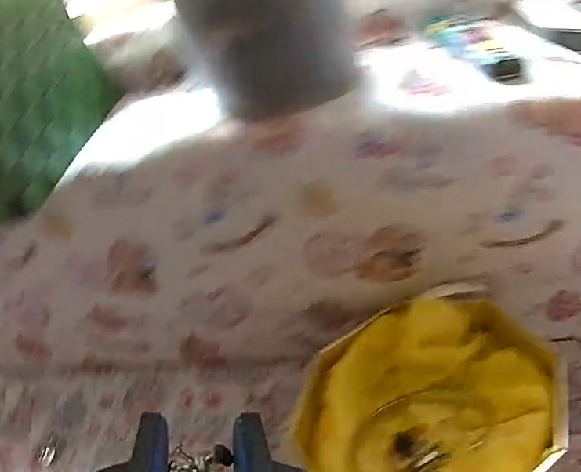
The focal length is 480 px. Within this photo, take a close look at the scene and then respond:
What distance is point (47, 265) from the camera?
24.3 cm

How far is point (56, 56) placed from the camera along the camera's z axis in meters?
0.227

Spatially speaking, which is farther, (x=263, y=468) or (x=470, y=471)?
(x=470, y=471)

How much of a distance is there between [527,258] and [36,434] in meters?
0.310

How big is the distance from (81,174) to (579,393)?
279mm

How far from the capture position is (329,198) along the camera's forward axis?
7.96 inches

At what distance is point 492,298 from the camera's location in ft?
0.765

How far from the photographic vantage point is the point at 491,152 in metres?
0.177

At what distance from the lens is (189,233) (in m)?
0.225

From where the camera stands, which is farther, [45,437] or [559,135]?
[45,437]

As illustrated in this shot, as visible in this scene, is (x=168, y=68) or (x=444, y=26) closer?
(x=444, y=26)

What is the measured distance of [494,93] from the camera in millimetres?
176

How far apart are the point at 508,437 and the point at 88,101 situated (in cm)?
27.5

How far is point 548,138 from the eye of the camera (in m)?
0.171

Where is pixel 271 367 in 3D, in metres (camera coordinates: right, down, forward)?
(-0.010, 0.077, 0.274)

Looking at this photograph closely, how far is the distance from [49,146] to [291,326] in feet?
0.517

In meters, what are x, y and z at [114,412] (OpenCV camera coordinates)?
(-0.109, 0.110, 0.271)

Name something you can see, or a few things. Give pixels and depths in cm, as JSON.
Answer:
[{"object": "yellow-lined box", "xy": [434, 401], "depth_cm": 21.6}]
